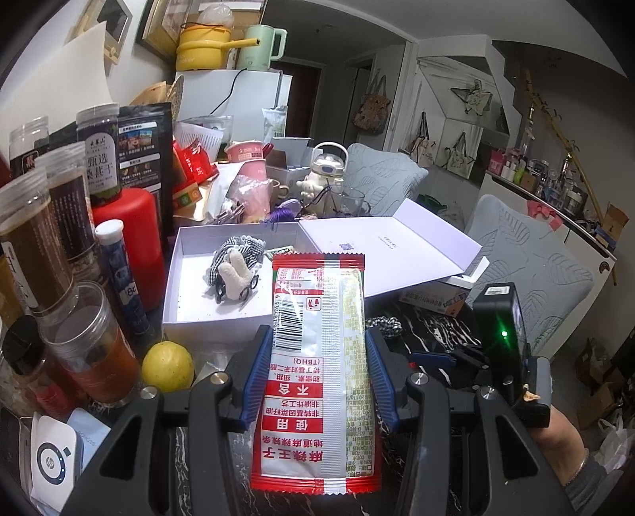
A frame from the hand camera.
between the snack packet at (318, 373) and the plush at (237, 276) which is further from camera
the plush
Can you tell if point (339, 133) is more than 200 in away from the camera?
no
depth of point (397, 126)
68.5 in
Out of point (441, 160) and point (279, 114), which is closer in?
point (279, 114)
